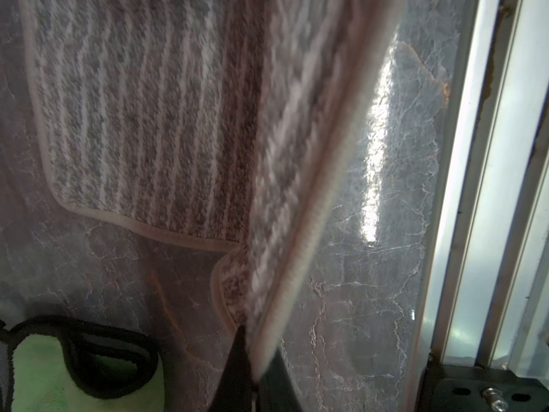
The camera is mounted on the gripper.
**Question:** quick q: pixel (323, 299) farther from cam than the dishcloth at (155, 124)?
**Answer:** Yes.

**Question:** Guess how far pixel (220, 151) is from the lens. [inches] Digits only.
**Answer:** 5.5

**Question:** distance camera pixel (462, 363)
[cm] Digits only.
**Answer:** 16.5

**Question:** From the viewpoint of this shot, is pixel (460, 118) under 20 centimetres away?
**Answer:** Yes.

